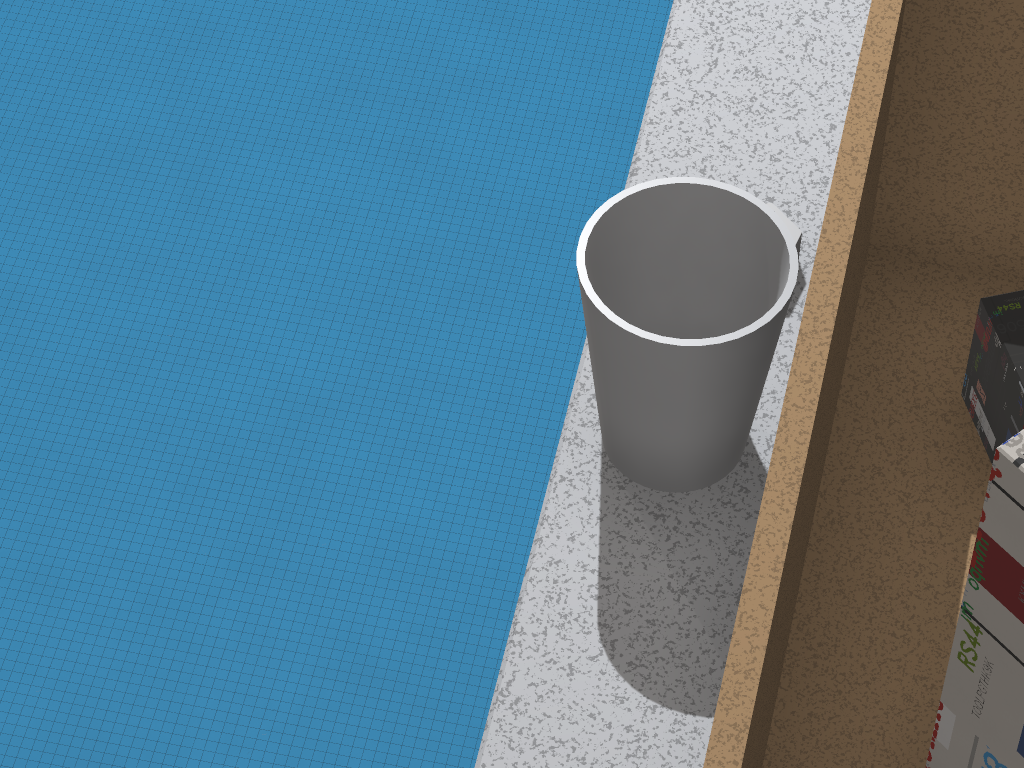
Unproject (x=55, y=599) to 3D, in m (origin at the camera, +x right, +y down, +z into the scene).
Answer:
(-0.335, 0.158, 2.167)

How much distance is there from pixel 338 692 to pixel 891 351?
104.8cm

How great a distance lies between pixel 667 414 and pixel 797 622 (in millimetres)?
88

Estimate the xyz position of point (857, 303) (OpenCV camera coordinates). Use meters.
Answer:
(0.134, -0.031, 1.147)

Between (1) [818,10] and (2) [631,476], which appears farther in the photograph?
(1) [818,10]

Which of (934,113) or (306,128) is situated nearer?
(934,113)

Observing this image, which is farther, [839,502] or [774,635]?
[839,502]

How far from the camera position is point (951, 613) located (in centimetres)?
106.0

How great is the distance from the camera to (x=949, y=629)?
105.6 centimetres

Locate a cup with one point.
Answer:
(682, 289)

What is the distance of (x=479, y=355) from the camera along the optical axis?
7.577ft

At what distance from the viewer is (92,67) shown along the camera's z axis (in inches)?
98.41

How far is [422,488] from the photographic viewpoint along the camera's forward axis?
2.230 m

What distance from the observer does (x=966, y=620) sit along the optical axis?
2.985 feet

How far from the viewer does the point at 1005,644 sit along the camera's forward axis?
0.898 m

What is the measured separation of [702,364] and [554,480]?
0.103 m

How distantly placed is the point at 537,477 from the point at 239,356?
0.260 m

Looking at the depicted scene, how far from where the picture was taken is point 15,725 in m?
2.101
